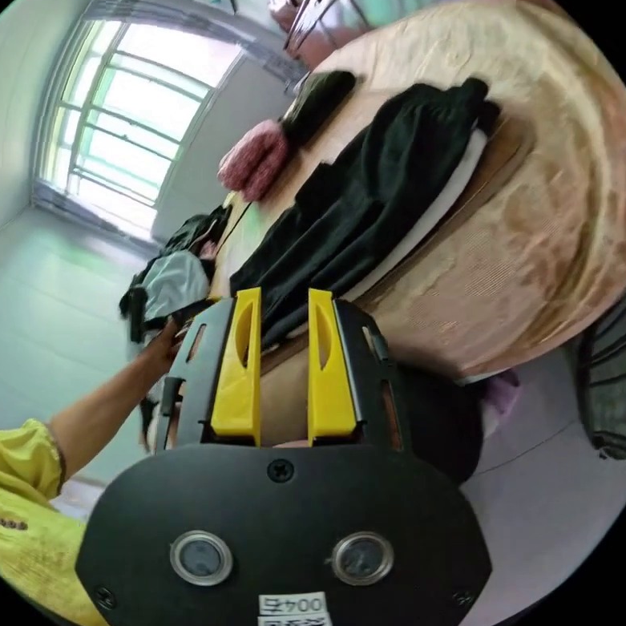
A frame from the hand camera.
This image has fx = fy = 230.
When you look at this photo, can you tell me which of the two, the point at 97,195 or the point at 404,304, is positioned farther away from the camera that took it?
Looks like the point at 97,195.
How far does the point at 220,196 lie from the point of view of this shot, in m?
Its depth is about 2.92 meters.
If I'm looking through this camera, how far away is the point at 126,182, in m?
Approximately 2.35 meters.
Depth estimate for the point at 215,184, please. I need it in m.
About 2.75 meters from the camera.
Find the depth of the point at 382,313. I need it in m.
0.29 meters, roughly.
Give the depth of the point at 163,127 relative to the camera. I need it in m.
About 2.01 meters from the camera.
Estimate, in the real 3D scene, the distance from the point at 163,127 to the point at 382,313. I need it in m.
3.80 meters or so.
